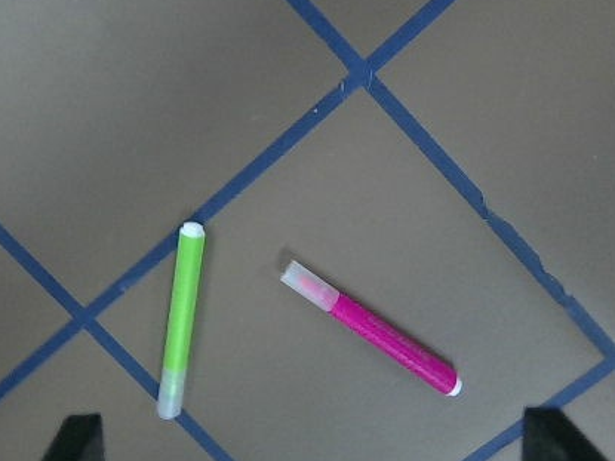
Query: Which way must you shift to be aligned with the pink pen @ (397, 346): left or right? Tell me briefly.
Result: Looks like right.
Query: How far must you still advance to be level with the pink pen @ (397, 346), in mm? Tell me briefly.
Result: About 254 mm along the axis.
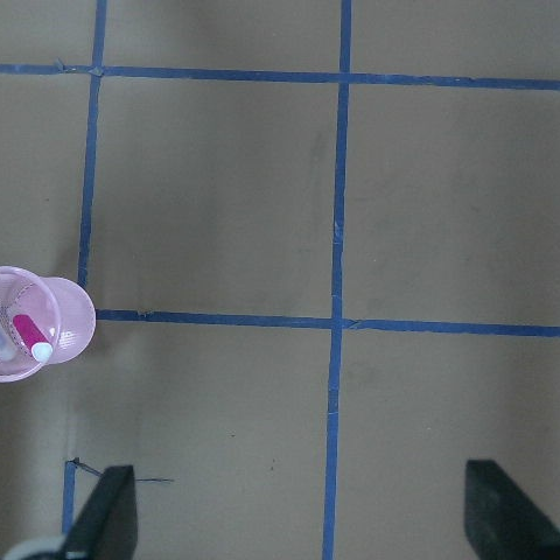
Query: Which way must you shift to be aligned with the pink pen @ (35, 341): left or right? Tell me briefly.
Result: Looks like left.
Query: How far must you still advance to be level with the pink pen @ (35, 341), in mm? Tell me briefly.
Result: About 284 mm along the axis.
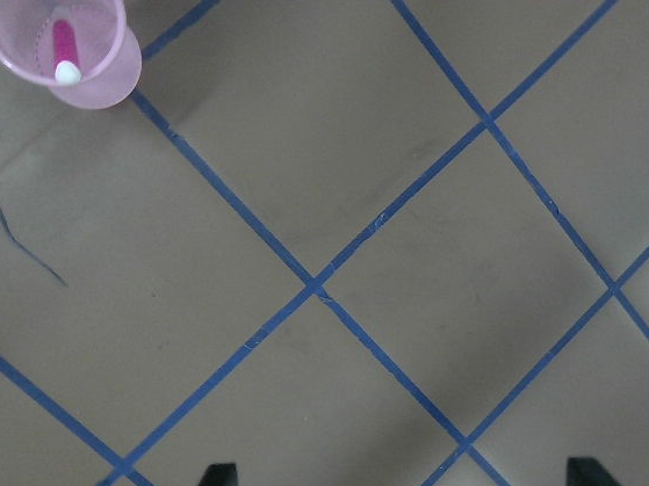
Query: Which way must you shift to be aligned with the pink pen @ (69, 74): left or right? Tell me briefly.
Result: Looks like left.
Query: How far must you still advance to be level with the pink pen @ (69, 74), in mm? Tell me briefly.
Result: About 208 mm along the axis.
